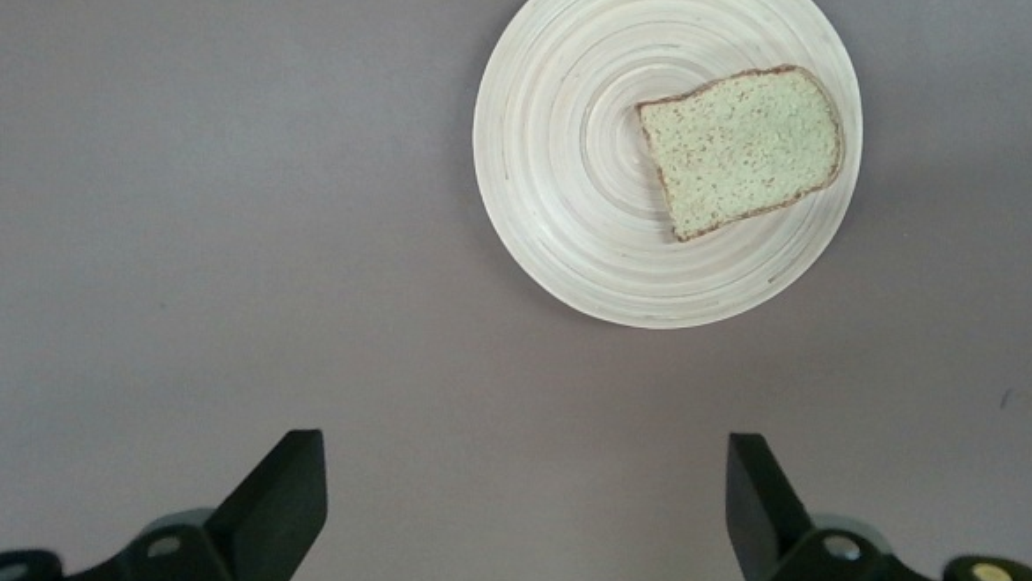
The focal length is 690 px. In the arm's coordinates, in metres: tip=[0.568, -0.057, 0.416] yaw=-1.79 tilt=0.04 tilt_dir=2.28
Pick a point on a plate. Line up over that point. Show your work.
Plate: pixel (564, 175)
Going straight down, the gripper lands at: (568, 232)
Offset right in the picture ≈ -0.003 m
Offset up in the picture ≈ 0.046 m
Picture right, in the arm's axes = (cos(yaw), sin(yaw)) = (cos(-1.79), sin(-1.79)) = (-0.217, -0.976)
Picture up, in the arm's axes = (-sin(yaw), cos(yaw)) = (0.976, -0.217)
Move = offset right × picture right + offset up × picture up = -0.003 × (-0.217, -0.976) + 0.046 × (0.976, -0.217) = (0.046, -0.007) m
Goal = tip + move = (0.568, -0.057) + (0.046, -0.007) = (0.614, -0.064) m
Length of the move = √(0.046² + (-0.007)²) = 0.047 m
Lined up before the move (within 0.02 m)? 0.047 ≥ 0.02, so no
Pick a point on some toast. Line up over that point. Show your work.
Toast: pixel (744, 150)
Going straight down, the gripper lands at: (568, 232)
Offset right in the picture ≈ 0.139 m
Offset up in the picture ≈ 0.064 m
Picture right, in the arm's axes = (cos(yaw), sin(yaw)) = (cos(-1.79), sin(-1.79)) = (-0.217, -0.976)
Picture up, in the arm's axes = (-sin(yaw), cos(yaw)) = (0.976, -0.217)
Move = offset right × picture right + offset up × picture up = 0.139 × (-0.217, -0.976) + 0.064 × (0.976, -0.217) = (0.032, -0.150) m
Goal = tip + move = (0.568, -0.057) + (0.032, -0.150) = (0.600, -0.207) m
Length of the move = √(0.032² + (-0.150)²) = 0.153 m
Lined up before the move (within 0.02 m)? 0.153 ≥ 0.02, so no
